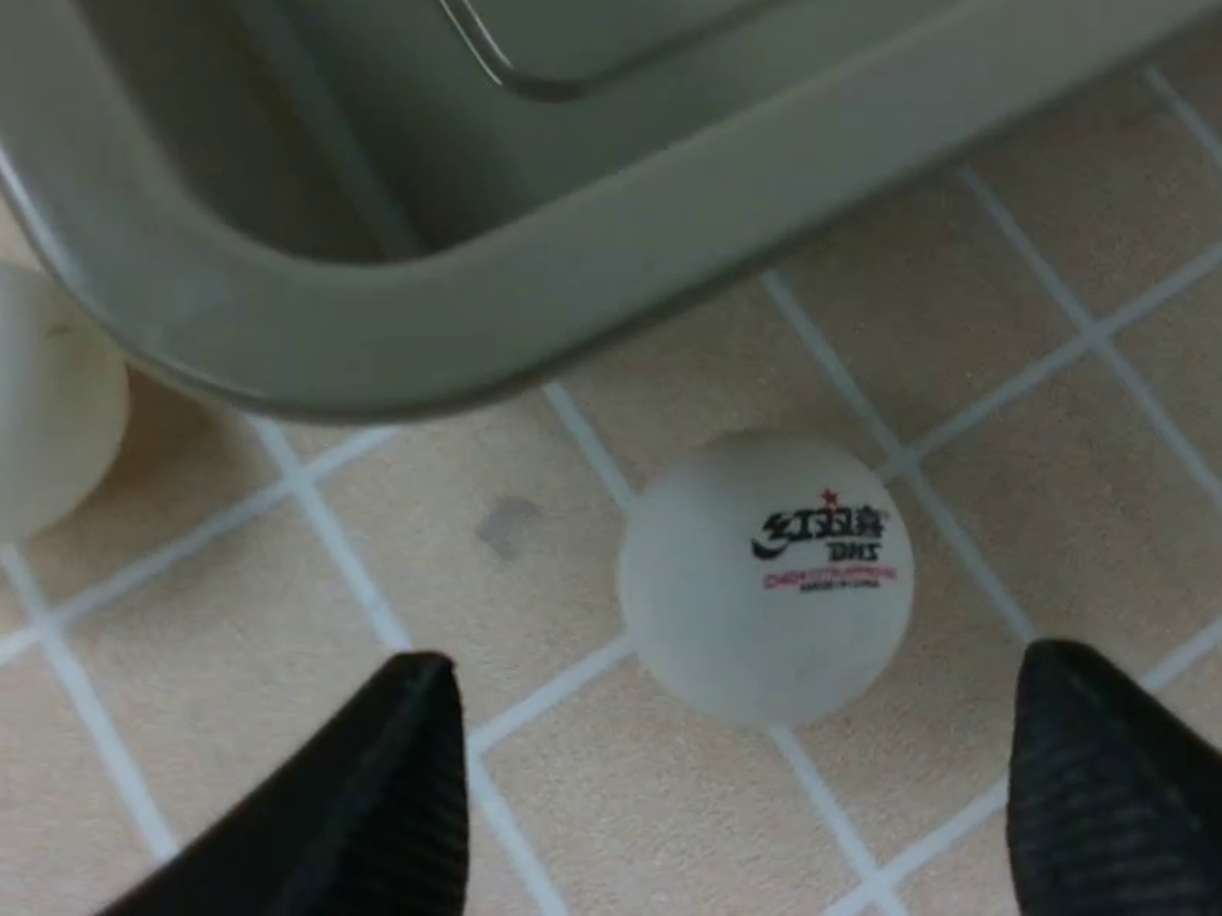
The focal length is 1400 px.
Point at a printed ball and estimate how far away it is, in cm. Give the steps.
Location: (767, 558)
Edge pixels: (618, 579), (912, 579)
Size in pixels = 912 - 618 = 294 px
Actual size: about 3.9 cm
Distance from the camera = focal length * actual size / size in pixels = 1400 * 3.9 / 294 = 18.6 cm
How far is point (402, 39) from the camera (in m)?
0.235
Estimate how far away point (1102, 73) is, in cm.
14.1
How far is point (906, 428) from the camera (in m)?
0.223
